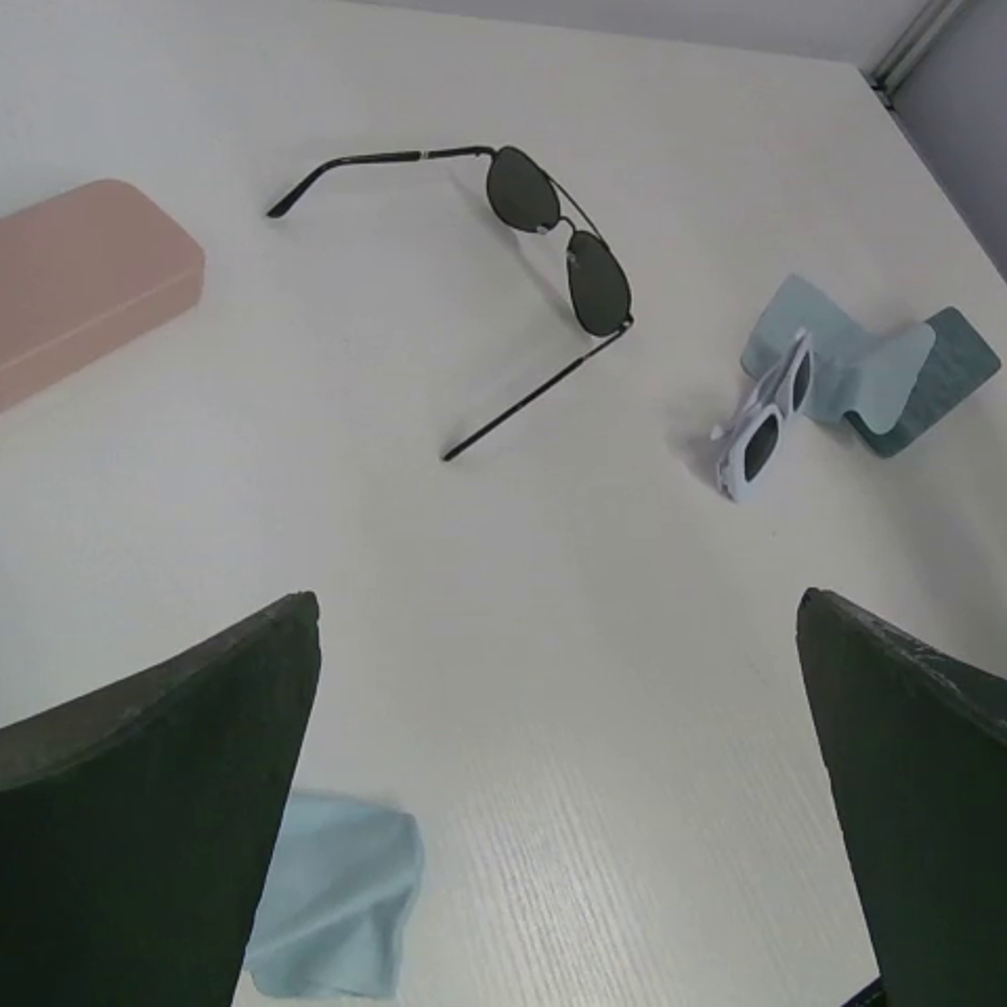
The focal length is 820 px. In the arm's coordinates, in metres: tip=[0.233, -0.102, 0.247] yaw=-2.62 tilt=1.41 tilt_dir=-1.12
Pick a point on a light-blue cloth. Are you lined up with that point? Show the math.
Light-blue cloth: at (347, 861)
Going straight down, the gripper lands at: (350, 810)
Gap right in the image ~ 0.001 m
Gap up in the image ~ -0.020 m
Image right, in the arm's axes = (cos(yaw), sin(yaw)) = (cos(-2.62), sin(-2.62)) = (-0.867, -0.498)
Image up, in the arm's axes = (-sin(yaw), cos(yaw)) = (0.498, -0.867)
Move = gap right * image right + gap up * image up = 0.001 * (-0.867, -0.498) + (-0.020) * (0.498, -0.867) = (-0.011, 0.017) m
Goal = tip + move = (0.233, -0.102) + (-0.011, 0.017) = (0.222, -0.085) m
Length of the move = sqrt((-0.011)**2 + 0.017**2) = 0.02025 m
Lined up (within 0.02 m)? 0.02025 >= 0.02, so no
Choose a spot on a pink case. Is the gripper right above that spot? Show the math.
Pink case: at (3, 309)
Going straight down, the gripper lands at: (350, 810)
Gap right in the image ~ -0.173 m
Gap up in the image ~ 0.186 m
Image right, in the arm's axes = (cos(yaw), sin(yaw)) = (cos(-2.62), sin(-2.62)) = (-0.867, -0.498)
Image up, in the arm's axes = (-sin(yaw), cos(yaw)) = (0.498, -0.867)
Move = gap right * image right + gap up * image up = -0.173 * (-0.867, -0.498) + 0.186 * (0.498, -0.867) = (0.243, -0.075) m
Goal = tip + move = (0.233, -0.102) + (0.243, -0.075) = (0.476, -0.177) m
Length of the move = sqrt(0.243**2 + (-0.075)**2) = 0.254 m
Lined up (within 0.02 m)? 0.254 >= 0.02, so no
